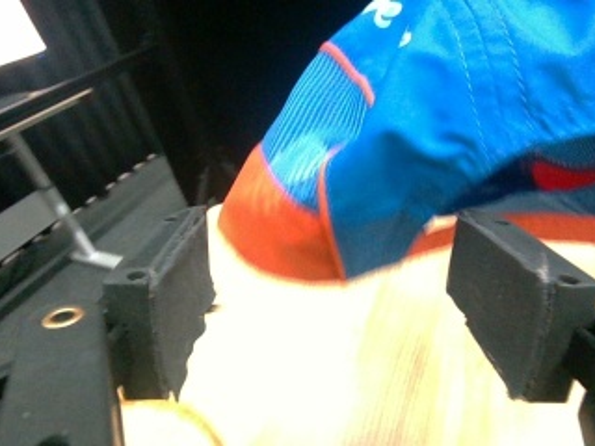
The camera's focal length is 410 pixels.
**Measure the straight-line distance from the spot at column 38, row 186 to the spot at column 380, row 407. I need it in metres. Tell me briefly.**
I'd say 1.69 meters.

**What depth would a depth sensor at the camera report for the spot at column 194, row 73, in metres? Tell me briefly.**
The depth is 1.46 meters.

**Which of these is closer to the viewer: the spot at column 408, row 307 or the spot at column 26, row 82? Tell me briefly.**
Looks like the spot at column 408, row 307.

**Can you measure the spot at column 142, row 357 to the spot at column 211, row 125, in metres? Tell me briefly.**
My estimate is 1.59 meters.

**How much deeper does the spot at column 38, row 186 sit in the image than the spot at column 142, row 357, in metres? Tell me briefly.**
My estimate is 1.52 meters.

**Check which of the spot at column 380, row 407 and the spot at column 211, row 125 is farther from the camera. Tell me briefly.**
It would be the spot at column 211, row 125.

